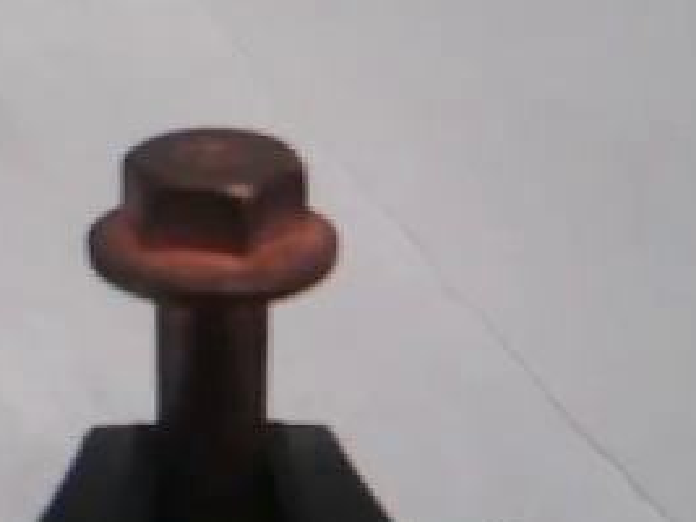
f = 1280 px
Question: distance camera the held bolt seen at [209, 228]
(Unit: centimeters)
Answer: 9.7

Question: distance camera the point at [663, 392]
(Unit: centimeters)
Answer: 73.1

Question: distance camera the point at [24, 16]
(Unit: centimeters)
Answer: 65.5

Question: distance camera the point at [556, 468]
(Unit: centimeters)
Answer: 70.5

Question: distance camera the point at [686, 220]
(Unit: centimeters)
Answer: 70.1

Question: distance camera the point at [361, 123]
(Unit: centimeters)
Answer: 76.9

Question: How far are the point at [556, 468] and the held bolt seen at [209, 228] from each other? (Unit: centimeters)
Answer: 62.9

